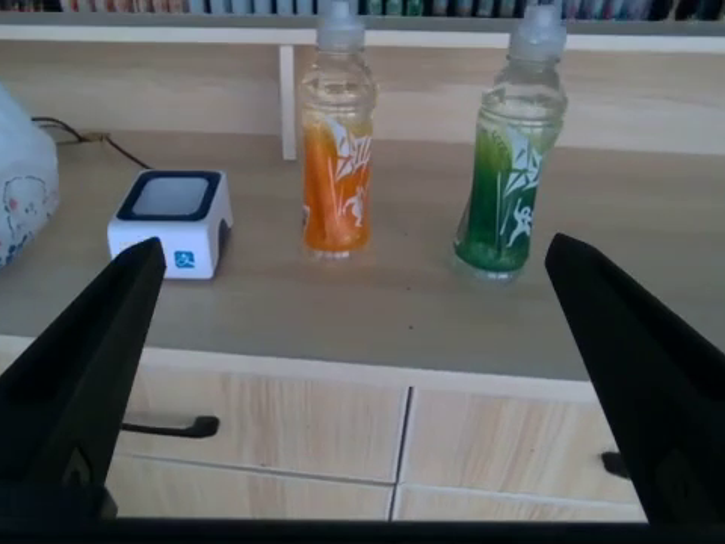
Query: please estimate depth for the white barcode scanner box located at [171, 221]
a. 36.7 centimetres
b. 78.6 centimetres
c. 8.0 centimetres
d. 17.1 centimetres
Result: a
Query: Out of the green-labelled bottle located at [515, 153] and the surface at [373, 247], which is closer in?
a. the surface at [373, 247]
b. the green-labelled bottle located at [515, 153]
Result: b
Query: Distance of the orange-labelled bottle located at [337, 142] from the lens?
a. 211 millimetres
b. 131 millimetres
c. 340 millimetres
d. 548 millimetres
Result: c
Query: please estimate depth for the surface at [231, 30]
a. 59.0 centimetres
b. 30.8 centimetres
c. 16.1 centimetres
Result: a
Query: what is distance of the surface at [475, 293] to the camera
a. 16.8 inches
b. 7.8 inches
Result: a
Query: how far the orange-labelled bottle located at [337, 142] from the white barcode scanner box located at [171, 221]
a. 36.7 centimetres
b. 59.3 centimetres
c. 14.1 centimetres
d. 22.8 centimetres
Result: c
